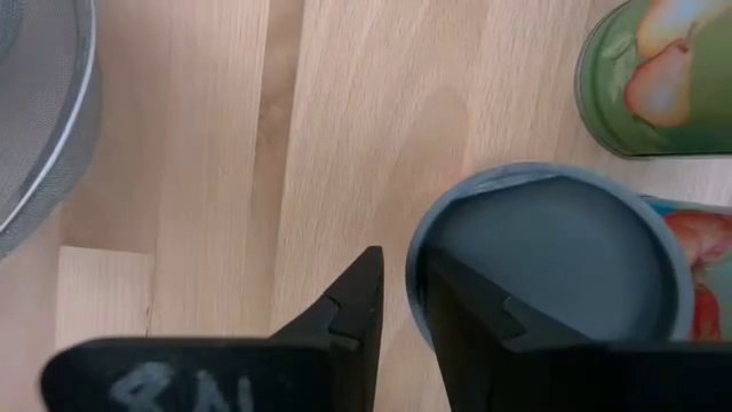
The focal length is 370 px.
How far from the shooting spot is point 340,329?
0.060 m

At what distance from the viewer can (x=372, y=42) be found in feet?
0.464

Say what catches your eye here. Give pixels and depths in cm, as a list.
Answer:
- pear can (653, 69): 11.7 cm
- blue-topped can (711, 254): 9.5 cm

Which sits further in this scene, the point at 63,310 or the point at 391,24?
the point at 63,310

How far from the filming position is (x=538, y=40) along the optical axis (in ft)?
0.483

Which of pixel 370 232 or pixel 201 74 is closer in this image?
pixel 370 232

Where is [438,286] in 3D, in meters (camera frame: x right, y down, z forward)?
(0.017, 0.019, 0.086)

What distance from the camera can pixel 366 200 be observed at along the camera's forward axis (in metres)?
0.147

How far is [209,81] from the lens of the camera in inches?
7.12

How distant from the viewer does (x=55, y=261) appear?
18.3cm

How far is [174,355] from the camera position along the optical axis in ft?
0.108

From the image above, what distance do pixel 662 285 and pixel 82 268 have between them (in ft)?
0.785

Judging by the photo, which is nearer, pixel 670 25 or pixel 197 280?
pixel 670 25

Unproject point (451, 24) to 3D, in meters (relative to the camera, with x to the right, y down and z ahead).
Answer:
(0.033, -0.070, 0.143)

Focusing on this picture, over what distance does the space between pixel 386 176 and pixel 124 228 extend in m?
0.137

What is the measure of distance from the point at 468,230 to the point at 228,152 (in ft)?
0.437

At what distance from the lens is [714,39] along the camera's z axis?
10.1 centimetres

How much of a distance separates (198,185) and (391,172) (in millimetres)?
102
